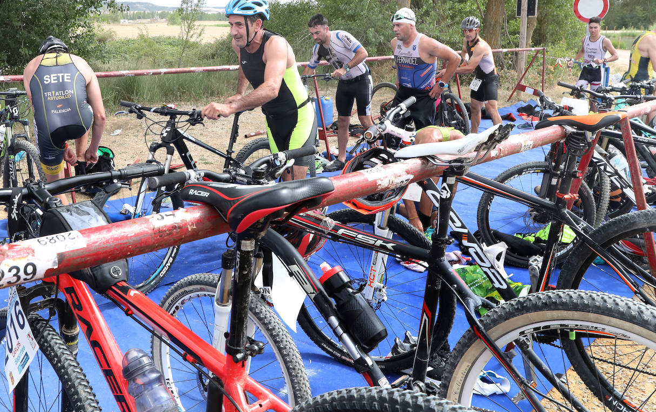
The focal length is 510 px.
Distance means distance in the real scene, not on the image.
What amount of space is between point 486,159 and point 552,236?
847 mm

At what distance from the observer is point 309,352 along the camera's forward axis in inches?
119

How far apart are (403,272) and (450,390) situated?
7.25 feet

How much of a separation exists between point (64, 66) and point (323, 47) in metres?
4.12

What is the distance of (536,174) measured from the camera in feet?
16.9

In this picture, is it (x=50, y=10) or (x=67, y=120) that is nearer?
(x=67, y=120)

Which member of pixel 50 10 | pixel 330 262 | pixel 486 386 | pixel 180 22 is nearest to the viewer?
pixel 486 386

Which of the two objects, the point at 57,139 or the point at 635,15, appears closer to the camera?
the point at 57,139

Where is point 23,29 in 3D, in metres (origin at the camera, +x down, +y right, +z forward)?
(-4.19, -7.22, 12.15)

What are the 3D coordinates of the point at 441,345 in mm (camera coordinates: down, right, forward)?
(600, 492, 2204)

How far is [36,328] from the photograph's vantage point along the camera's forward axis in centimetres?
153

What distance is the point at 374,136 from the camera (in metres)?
2.63

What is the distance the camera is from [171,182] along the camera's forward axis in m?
1.72

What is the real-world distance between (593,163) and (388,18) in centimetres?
1381

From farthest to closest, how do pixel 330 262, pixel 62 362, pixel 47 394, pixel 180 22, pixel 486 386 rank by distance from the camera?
pixel 180 22 > pixel 330 262 > pixel 486 386 > pixel 47 394 > pixel 62 362

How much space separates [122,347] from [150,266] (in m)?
1.21

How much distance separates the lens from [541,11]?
20131 millimetres

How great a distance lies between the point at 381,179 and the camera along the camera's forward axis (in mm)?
1501

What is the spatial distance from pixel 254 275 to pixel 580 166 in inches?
77.4

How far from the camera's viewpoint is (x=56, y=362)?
148cm

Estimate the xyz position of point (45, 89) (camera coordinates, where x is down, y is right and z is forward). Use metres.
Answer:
(-0.91, -2.20, 4.00)

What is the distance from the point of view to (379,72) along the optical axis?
15.7 m

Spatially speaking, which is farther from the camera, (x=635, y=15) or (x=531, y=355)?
(x=635, y=15)
